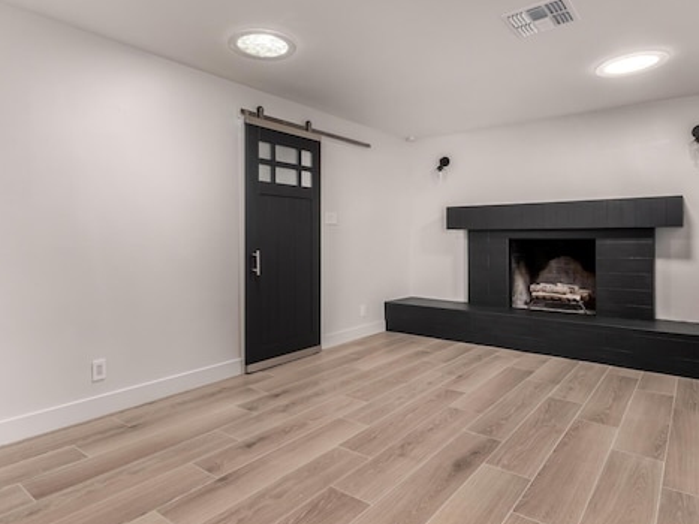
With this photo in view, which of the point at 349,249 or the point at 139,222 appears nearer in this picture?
the point at 139,222

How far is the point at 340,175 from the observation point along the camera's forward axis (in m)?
4.60

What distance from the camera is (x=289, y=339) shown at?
3997 mm

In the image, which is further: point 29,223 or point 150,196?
point 150,196

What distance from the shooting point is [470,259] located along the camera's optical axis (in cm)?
509

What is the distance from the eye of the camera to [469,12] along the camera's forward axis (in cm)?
245

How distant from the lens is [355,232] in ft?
15.9

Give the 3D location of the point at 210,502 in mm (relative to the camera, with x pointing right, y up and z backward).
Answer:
(-586, -1004, -1862)

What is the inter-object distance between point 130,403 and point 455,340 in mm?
3173

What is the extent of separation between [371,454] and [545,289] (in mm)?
3361

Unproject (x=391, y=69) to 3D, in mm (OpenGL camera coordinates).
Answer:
(319, 1481, -3272)

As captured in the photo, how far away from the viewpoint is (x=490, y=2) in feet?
7.68

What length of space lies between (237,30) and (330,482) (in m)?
2.59

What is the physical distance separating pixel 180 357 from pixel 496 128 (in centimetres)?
412

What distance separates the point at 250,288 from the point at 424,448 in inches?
76.7

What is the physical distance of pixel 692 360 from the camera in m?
3.48

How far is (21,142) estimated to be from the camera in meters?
2.40

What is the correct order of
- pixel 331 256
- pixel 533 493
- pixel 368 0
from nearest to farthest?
1. pixel 533 493
2. pixel 368 0
3. pixel 331 256

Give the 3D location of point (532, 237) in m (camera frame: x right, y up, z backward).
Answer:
(1.96, 0.27, -4.69)

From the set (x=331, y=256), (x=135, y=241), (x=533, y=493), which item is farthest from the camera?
(x=331, y=256)

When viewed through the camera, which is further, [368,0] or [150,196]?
[150,196]

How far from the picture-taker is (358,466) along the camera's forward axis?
215 centimetres

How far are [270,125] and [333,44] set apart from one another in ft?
3.58
